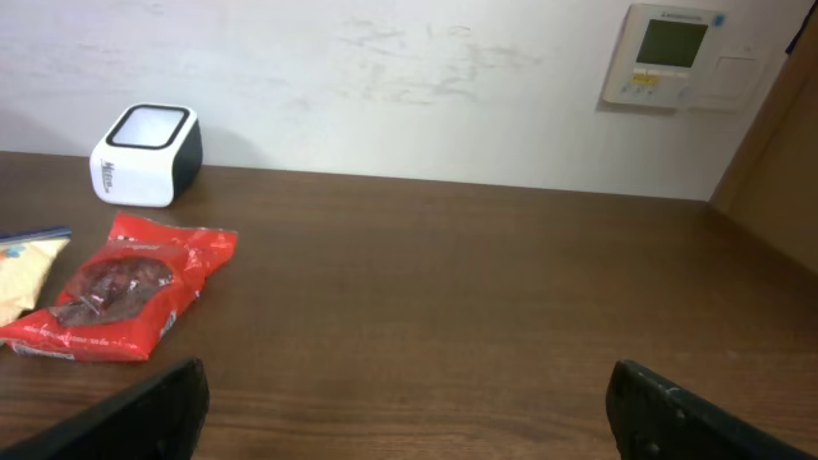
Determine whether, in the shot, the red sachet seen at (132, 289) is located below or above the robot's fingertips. above
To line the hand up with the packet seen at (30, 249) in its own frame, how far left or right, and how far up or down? left by 11.8 in and down by 3.1 in
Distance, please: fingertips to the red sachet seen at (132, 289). about 11.8 in
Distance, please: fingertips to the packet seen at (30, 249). about 14.9 in
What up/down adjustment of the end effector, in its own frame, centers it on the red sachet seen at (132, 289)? down by 4.0 in
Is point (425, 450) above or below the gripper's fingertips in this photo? below
